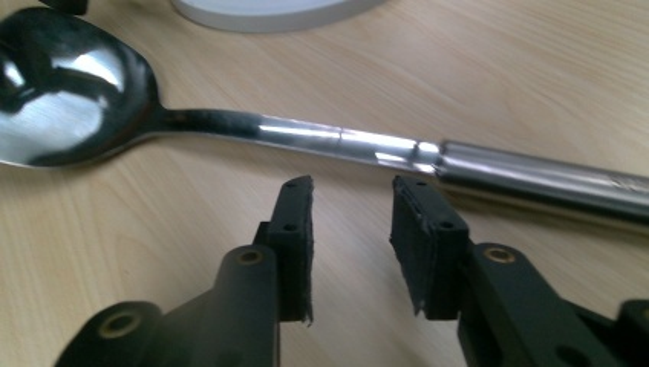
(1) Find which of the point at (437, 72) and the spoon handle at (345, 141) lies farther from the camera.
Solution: The point at (437, 72)
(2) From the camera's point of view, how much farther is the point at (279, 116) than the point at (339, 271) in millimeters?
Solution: About 46 mm
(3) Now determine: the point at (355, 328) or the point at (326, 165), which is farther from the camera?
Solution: The point at (326, 165)
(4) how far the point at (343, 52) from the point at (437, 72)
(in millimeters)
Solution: About 55 mm
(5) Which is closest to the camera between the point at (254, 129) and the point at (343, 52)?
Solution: The point at (254, 129)
